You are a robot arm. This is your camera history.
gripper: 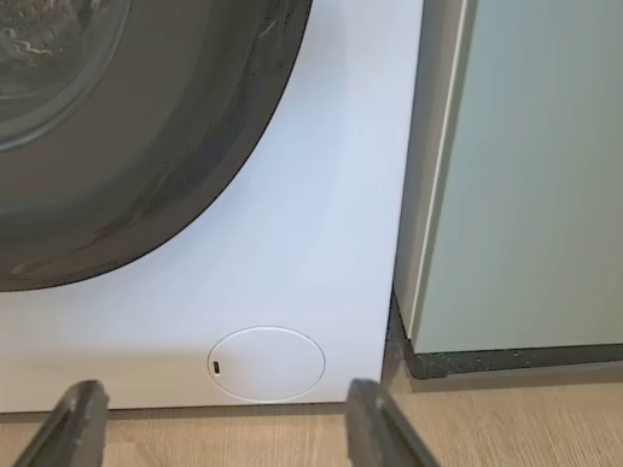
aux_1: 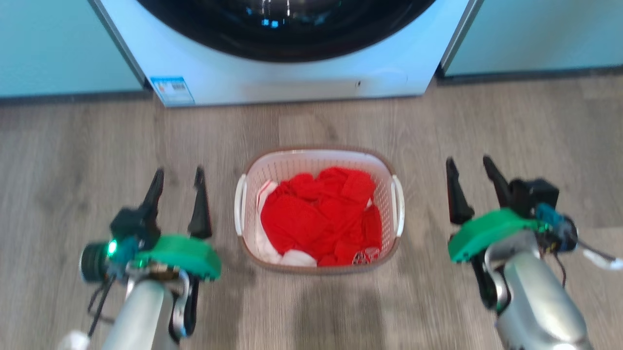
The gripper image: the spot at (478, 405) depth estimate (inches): 26
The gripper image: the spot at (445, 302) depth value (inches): 22
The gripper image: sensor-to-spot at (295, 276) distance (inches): 20
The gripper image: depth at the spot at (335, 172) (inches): 17
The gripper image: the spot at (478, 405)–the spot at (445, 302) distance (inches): 7
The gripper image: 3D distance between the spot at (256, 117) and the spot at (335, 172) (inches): 4
